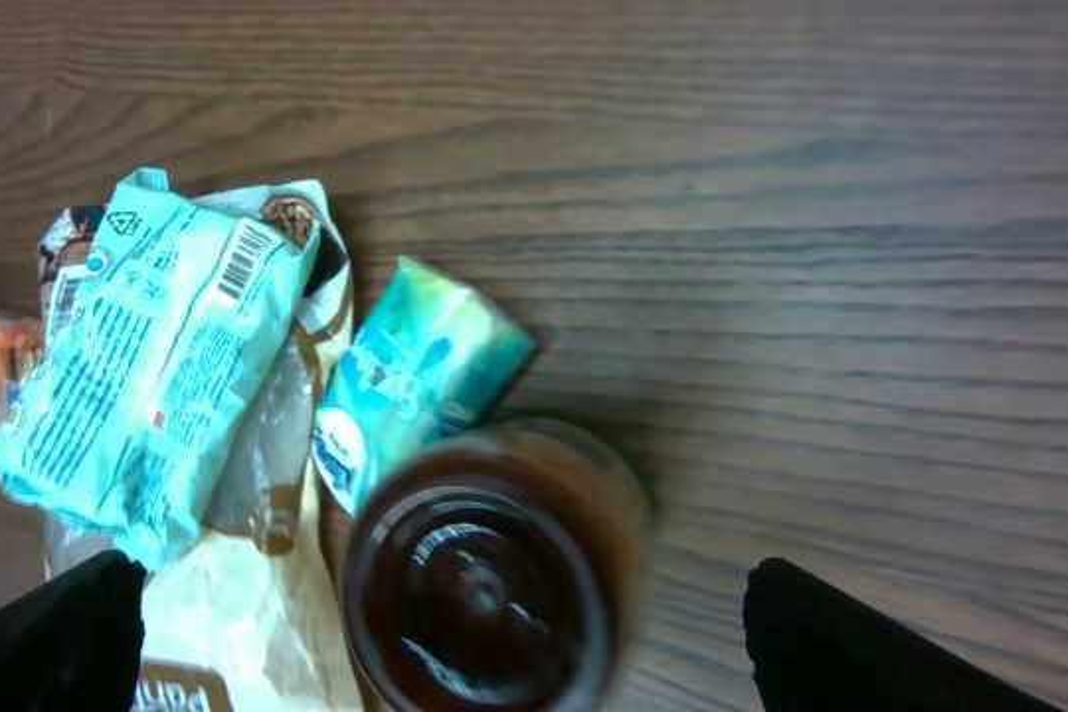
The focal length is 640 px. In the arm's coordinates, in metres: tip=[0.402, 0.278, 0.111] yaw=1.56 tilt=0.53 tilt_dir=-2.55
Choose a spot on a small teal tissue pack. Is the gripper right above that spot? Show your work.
Small teal tissue pack: pixel (416, 376)
Going straight down, the gripper lands at: (512, 530)
Error right in the image ≈ -0.040 m
Error up in the image ≈ 0.028 m
Image right, in the arm's axes = (cos(yaw), sin(yaw)) = (cos(1.56), sin(1.56)) = (0.011, 1.000)
Image up, in the arm's axes = (-sin(yaw), cos(yaw)) = (-1.000, 0.011)
Move = error right × image right + error up × image up = -0.040 × (0.011, 1.000) + 0.028 × (-1.000, 0.011) = (-0.028, -0.040) m
Target = tip + move = (0.402, 0.278) + (-0.028, -0.040) = (0.374, 0.238) m
Length of the move = √((-0.028)² + (-0.040)²) = 0.049 m
Lined up (within 0.02 m)? 0.049 ≥ 0.02, so no
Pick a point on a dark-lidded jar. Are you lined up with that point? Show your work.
Dark-lidded jar: pixel (475, 574)
Going straight down, the gripper lands at: (512, 530)
Error right in the image ≈ -0.008 m
Error up in the image ≈ -0.010 m
Image right, in the arm's axes = (cos(yaw), sin(yaw)) = (cos(1.56), sin(1.56)) = (0.011, 1.000)
Image up, in the arm's axes = (-sin(yaw), cos(yaw)) = (-1.000, 0.011)
Move = error right × image right + error up × image up = -0.008 × (0.011, 1.000) + (-0.010) × (-1.000, 0.011) = (0.010, -0.008) m
Target = tip + move = (0.402, 0.278) + (0.010, -0.008) = (0.412, 0.270) m
Length of the move = √(0.010² + (-0.008)²) = 0.013 m
Lined up (within 0.02 m)? 0.013 < 0.02, so yes
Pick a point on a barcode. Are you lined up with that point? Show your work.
Barcode: pixel (246, 262)
Going straight down, the gripper lands at: (512, 530)
Error right in the image ≈ -0.100 m
Error up in the image ≈ 0.064 m
Image right, in the arm's axes = (cos(yaw), sin(yaw)) = (cos(1.56), sin(1.56)) = (0.011, 1.000)
Image up, in the arm's axes = (-sin(yaw), cos(yaw)) = (-1.000, 0.011)
Move = error right × image right + error up × image up = -0.100 × (0.011, 1.000) + 0.064 × (-1.000, 0.011) = (-0.065, -0.099) m
Target = tip + move = (0.402, 0.278) + (-0.065, -0.099) = (0.337, 0.179) m
Length of the move = √((-0.065)² + (-0.099)²) = 0.118 m
Lined up (within 0.02 m)? 0.118 ≥ 0.02, so no
